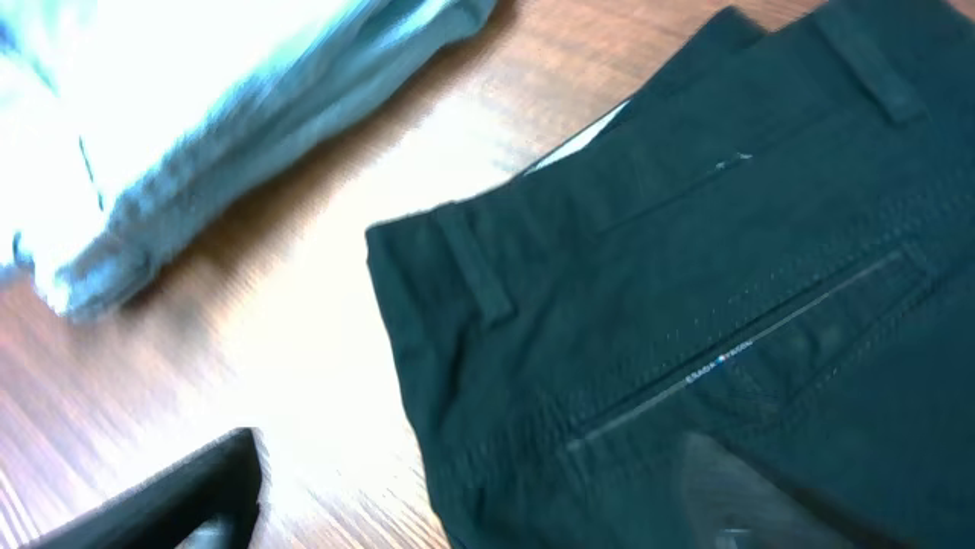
forward gripper travel left to the cloth near (706, 282) (millimetres)	88
the cloth near (706, 282) L-R distance from jaws (millimetres; count left as positive)	-79
